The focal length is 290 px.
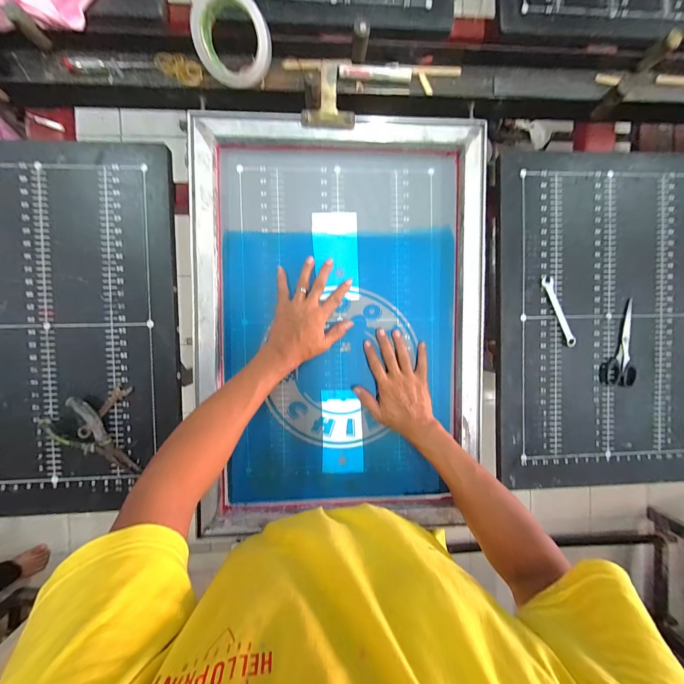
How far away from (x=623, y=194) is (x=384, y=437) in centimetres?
61.2

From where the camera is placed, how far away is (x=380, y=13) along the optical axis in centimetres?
48.8

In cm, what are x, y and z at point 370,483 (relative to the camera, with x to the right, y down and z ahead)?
(4.9, 24.6, 50.5)

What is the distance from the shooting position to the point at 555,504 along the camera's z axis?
1.609 m

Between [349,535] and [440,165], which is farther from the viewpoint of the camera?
[440,165]

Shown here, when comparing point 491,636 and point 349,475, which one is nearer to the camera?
point 491,636

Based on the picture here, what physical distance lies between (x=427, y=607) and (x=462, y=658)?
37 mm

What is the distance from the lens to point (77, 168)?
46.1 cm

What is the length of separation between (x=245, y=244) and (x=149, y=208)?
16.3 cm

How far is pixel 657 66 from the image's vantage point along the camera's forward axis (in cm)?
49.5

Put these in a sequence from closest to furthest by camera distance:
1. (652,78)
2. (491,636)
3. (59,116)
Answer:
(491,636)
(59,116)
(652,78)

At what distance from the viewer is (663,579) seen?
1.508 metres

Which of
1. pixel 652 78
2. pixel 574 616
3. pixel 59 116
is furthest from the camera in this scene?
pixel 652 78

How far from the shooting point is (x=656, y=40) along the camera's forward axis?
0.474 meters

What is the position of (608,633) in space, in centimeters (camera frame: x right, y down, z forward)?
(21.0, 22.9, 22.8)

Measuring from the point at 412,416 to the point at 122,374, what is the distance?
0.478m

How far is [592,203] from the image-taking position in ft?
1.708

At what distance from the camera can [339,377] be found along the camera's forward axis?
496 mm

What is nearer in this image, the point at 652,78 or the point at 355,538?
the point at 355,538

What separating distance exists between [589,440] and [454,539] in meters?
0.347

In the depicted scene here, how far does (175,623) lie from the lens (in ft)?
0.774

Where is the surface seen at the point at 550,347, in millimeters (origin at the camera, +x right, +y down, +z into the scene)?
(373, 10, 520)

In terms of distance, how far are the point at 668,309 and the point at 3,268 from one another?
1.143m
